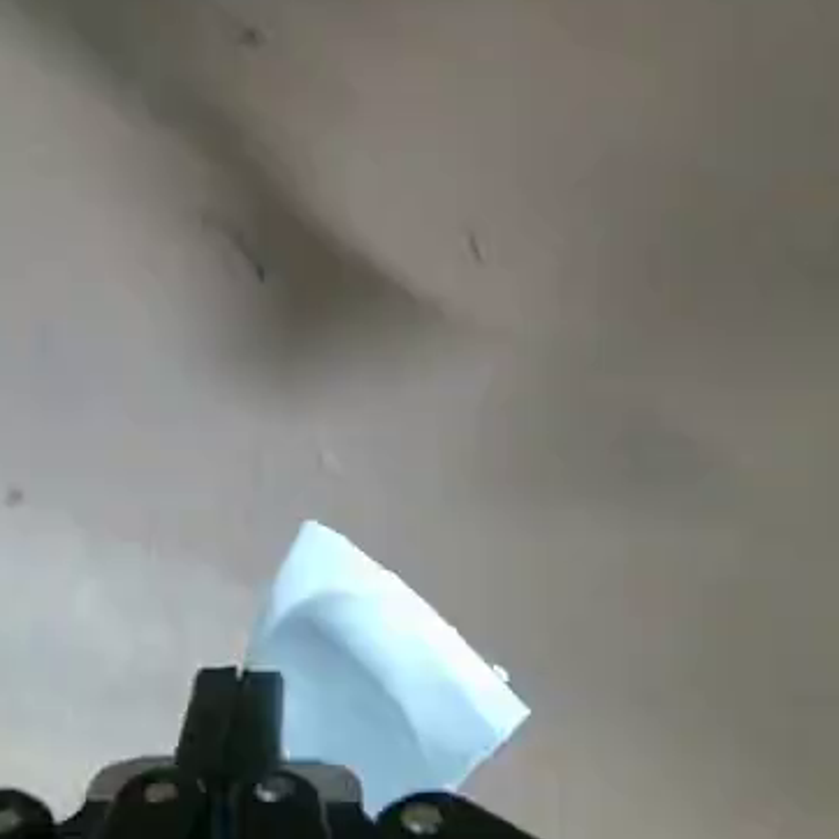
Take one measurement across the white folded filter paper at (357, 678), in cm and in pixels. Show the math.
Real size ~ 5.2 cm
Edge pixels: (267, 598), (467, 777)
Size in the image = sqrt((467 - 267)**2 + (777 - 598)**2) = 268 px
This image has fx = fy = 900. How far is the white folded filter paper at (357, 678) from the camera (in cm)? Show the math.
Distance = focal length * real size / size in the image = 900 * 5.2 / 268 = 17.5 cm
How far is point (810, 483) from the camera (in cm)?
27.7
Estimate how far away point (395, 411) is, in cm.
24.0
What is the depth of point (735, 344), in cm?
25.2
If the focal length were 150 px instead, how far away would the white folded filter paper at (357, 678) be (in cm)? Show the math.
Distance = focal length * real size / size in the image = 150 * 5.2 / 268 = 2.9 cm
